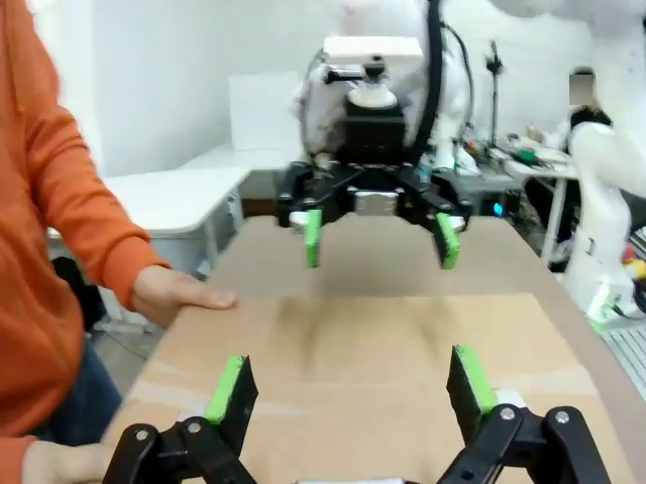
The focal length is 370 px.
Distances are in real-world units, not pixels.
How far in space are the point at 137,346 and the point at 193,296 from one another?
1615mm

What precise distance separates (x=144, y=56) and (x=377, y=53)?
1887mm

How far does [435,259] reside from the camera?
0.613 metres

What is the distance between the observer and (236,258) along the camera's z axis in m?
0.645

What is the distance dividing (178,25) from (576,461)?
2.484 metres

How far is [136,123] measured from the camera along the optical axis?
5.363 feet

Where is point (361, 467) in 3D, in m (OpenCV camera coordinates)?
(0.022, 0.126, 0.183)

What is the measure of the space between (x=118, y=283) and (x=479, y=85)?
2.997 metres

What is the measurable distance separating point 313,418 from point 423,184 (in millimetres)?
194

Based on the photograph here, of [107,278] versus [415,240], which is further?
[415,240]

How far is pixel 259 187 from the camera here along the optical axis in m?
2.969

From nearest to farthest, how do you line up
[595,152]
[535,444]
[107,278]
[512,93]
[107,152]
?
[535,444]
[107,278]
[595,152]
[107,152]
[512,93]

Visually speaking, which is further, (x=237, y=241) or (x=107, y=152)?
(x=107, y=152)

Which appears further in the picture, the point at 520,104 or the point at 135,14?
the point at 520,104

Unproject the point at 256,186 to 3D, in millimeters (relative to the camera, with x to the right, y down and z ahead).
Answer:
(-546, -509, 2965)

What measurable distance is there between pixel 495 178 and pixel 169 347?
164.3cm

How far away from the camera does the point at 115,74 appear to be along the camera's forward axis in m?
1.409

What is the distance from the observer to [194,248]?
2080mm

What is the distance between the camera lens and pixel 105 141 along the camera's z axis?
142.0cm

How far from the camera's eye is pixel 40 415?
12.79 inches

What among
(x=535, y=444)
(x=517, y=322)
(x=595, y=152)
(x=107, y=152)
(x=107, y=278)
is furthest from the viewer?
(x=107, y=152)

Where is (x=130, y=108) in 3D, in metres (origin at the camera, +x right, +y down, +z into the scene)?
(-0.960, -0.696, 1.563)

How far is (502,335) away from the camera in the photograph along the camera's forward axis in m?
0.273
